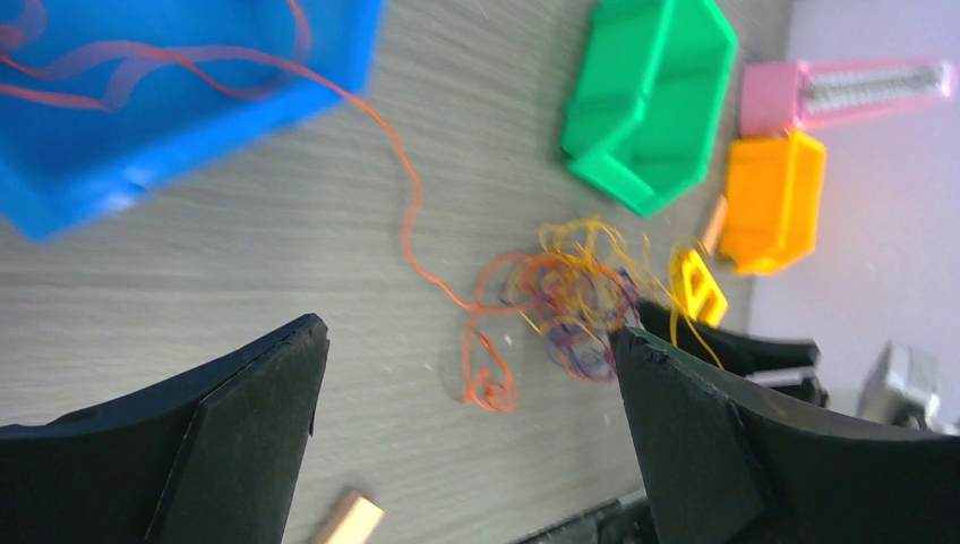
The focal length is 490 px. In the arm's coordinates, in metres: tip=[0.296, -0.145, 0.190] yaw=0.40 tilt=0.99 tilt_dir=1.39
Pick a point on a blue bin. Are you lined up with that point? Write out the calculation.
Blue bin: at (75, 187)
Where the gripper would land if it went straight down: (276, 281)
Error right in the image ~ -0.089 m
Error up in the image ~ 0.047 m
Image right, in the arm's axes = (cos(yaw), sin(yaw)) = (cos(0.40), sin(0.40)) = (0.921, 0.389)
Image up, in the arm's axes = (-sin(yaw), cos(yaw)) = (-0.389, 0.921)
Move = error right * image right + error up * image up = -0.089 * (0.921, 0.389) + 0.047 * (-0.389, 0.921) = (-0.100, 0.009) m
New position = tip + move = (0.296, -0.145) + (-0.100, 0.009) = (0.196, -0.136) m
Length of the move = sqrt((-0.100)**2 + 0.009**2) = 0.100 m
Lined up (within 0.02 m)? 0.100 >= 0.02, so no
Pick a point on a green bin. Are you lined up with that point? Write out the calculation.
Green bin: at (625, 127)
Where the gripper would land if it went straight down: (276, 281)
Error right in the image ~ 0.238 m
Error up in the image ~ 0.107 m
Image right, in the arm's axes = (cos(yaw), sin(yaw)) = (cos(0.40), sin(0.40)) = (0.921, 0.389)
Image up, in the arm's axes = (-sin(yaw), cos(yaw)) = (-0.389, 0.921)
Move = error right * image right + error up * image up = 0.238 * (0.921, 0.389) + 0.107 * (-0.389, 0.921) = (0.178, 0.191) m
New position = tip + move = (0.296, -0.145) + (0.178, 0.191) = (0.474, 0.046) m
Length of the move = sqrt(0.178**2 + 0.191**2) = 0.261 m
Lined up (within 0.02 m)? 0.261 >= 0.02, so no
